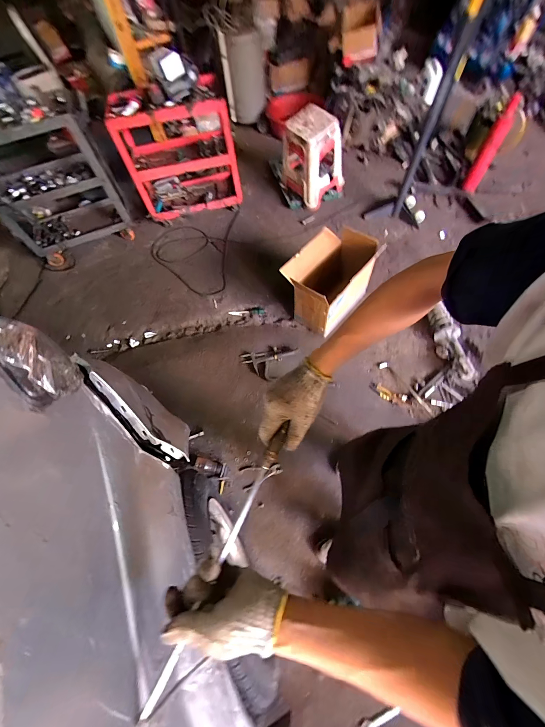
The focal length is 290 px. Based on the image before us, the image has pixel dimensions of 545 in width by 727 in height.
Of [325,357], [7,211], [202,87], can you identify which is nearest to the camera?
[325,357]

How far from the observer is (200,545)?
0.69 metres

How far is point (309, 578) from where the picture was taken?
3.941 feet

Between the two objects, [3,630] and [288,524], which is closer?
[3,630]

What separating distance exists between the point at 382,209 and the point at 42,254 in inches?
103.97

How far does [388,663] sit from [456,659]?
71 millimetres

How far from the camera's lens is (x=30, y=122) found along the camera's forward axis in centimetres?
155.2

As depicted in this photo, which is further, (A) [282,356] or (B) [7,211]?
(B) [7,211]

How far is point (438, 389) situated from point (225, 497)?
4.188 ft

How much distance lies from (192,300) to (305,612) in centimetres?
195.0

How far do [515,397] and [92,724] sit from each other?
21.01 inches

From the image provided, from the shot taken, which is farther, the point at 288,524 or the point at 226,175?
the point at 226,175

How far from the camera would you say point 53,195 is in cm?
191.0

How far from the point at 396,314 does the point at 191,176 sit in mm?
2575

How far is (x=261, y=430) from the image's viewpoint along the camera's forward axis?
444 mm

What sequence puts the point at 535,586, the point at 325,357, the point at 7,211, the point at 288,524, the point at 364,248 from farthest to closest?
the point at 7,211 > the point at 364,248 > the point at 288,524 > the point at 325,357 > the point at 535,586

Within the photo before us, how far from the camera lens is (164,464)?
648mm

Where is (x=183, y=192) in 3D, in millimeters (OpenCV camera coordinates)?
(-764, -1469, 2479)

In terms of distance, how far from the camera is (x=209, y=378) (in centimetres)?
166.9

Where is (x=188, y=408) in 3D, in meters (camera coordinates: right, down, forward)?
(-0.474, 0.252, 1.627)

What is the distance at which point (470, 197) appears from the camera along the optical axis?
220.0cm

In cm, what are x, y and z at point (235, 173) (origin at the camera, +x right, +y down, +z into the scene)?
(-28.3, -145.6, 220.9)

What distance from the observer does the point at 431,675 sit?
282 millimetres
